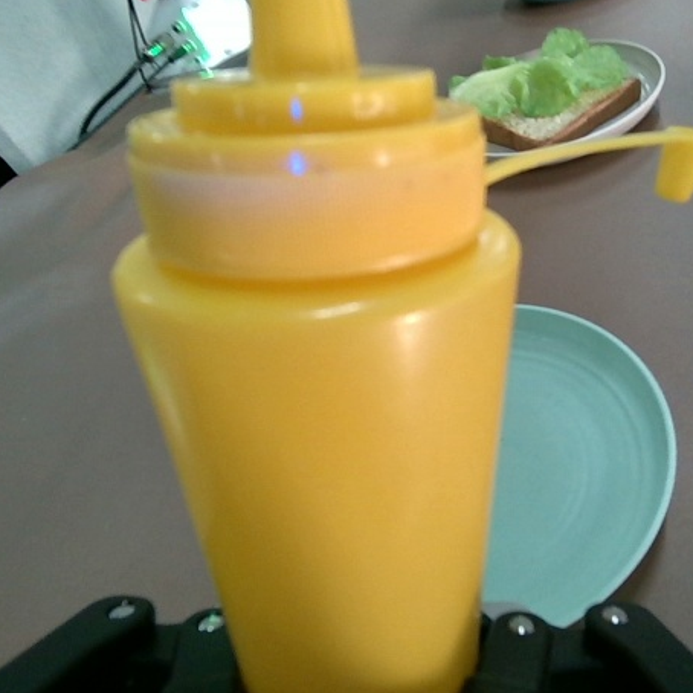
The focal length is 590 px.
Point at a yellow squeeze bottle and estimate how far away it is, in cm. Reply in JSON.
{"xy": [315, 287], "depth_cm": 6.0}
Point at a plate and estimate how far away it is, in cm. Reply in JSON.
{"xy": [585, 475], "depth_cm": 28.2}
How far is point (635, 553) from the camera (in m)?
0.232
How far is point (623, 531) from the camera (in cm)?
25.0
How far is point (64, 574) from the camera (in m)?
0.345
